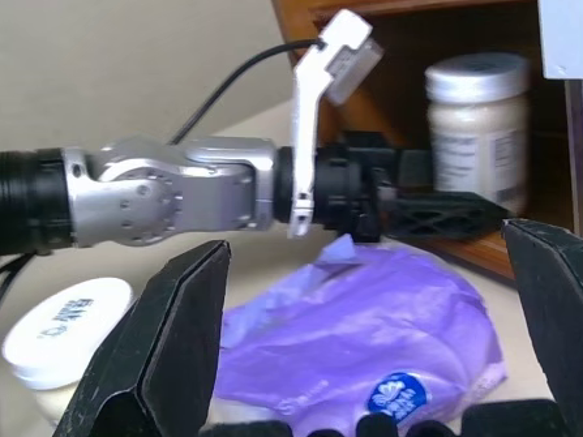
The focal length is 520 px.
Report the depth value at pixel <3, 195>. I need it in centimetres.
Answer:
Its depth is about 25 centimetres.
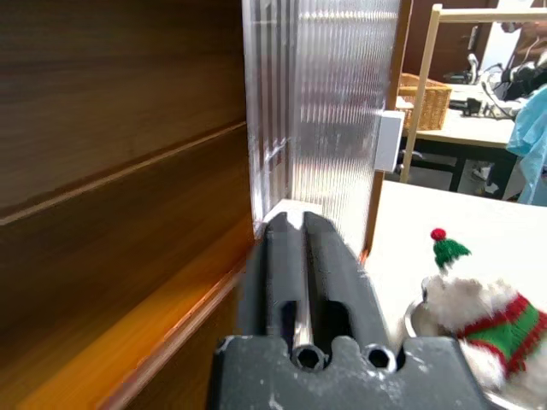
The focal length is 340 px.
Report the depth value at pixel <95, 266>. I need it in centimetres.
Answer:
Its depth is about 11 centimetres.
